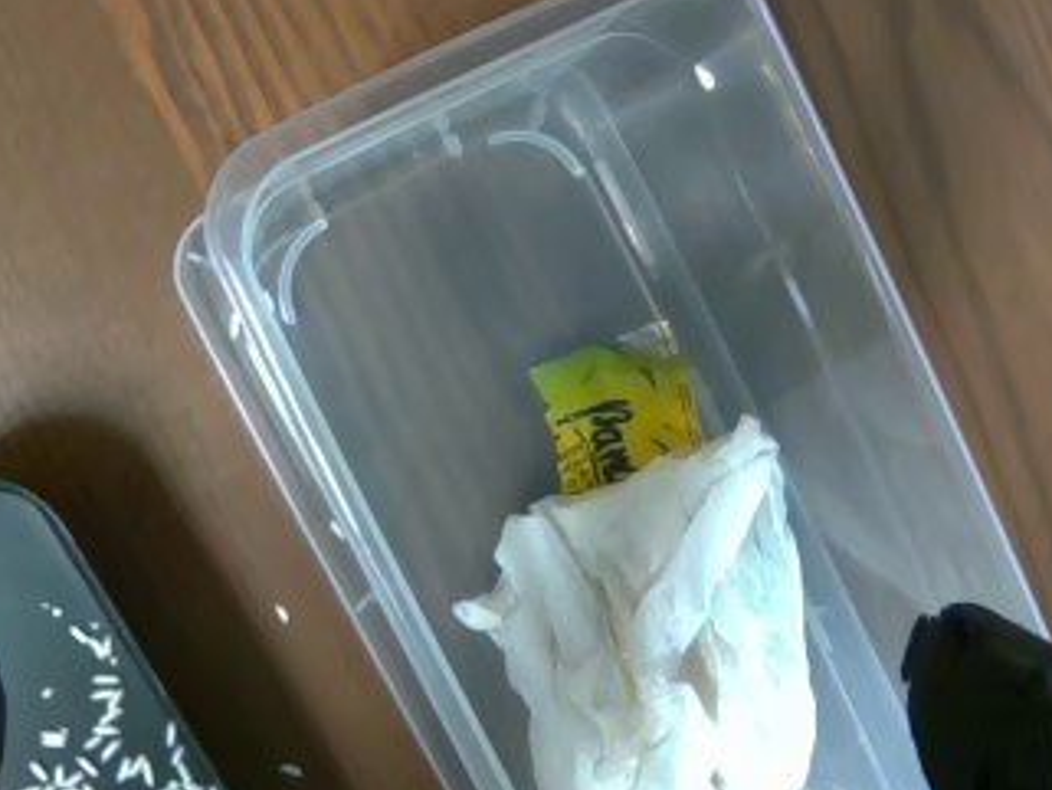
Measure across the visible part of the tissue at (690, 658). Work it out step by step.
True size ~ 8.6 cm
Opposite edges: (532, 723), (800, 615)
Apparent size = sqrt((800 - 532)**2 + (723 - 615)**2) = 289 px
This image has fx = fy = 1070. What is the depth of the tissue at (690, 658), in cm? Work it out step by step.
Depth = focal length * true size / apparent size = 1070 * 8.6 / 289 = 31.8 cm
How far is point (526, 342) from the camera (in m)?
0.332
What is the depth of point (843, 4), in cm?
37.1
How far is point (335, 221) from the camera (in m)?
0.316
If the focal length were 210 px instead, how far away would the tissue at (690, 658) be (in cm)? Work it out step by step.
Depth = focal length * true size / apparent size = 210 * 8.6 / 289 = 6.2 cm
